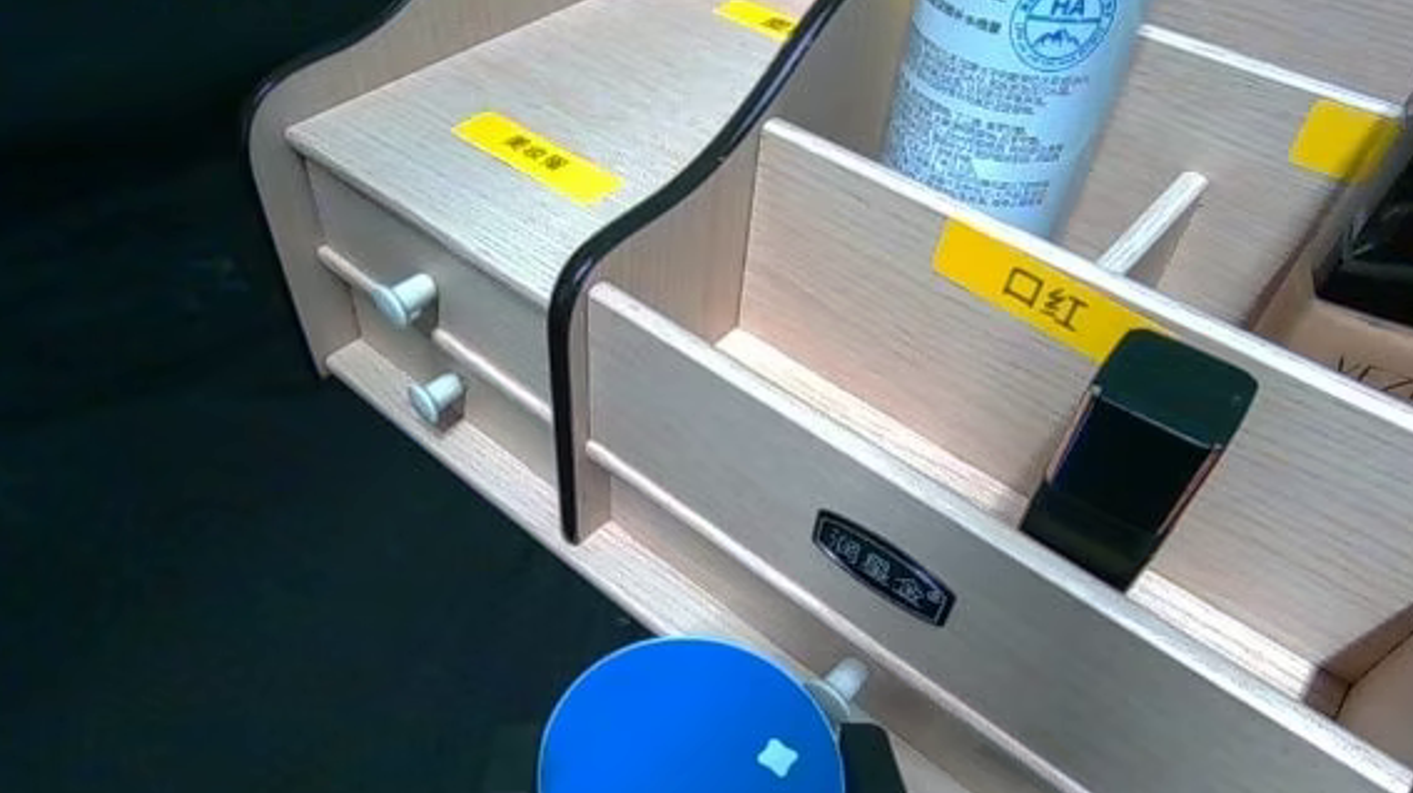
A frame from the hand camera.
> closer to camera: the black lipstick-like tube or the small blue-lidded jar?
Pretty sure it's the black lipstick-like tube.
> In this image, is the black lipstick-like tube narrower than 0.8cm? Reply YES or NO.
NO.
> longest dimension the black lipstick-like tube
Best guess, 3.8cm.
